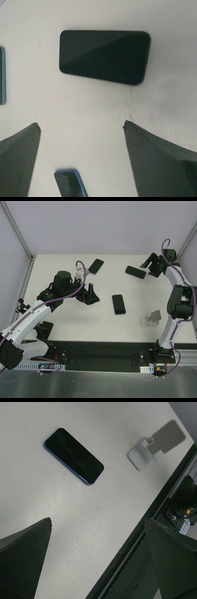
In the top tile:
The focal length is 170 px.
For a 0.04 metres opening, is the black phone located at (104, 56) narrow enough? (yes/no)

no

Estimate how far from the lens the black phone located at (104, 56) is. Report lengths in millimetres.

~249 millimetres

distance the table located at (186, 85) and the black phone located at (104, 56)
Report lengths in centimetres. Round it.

~12 centimetres

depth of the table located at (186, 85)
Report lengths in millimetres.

~201 millimetres

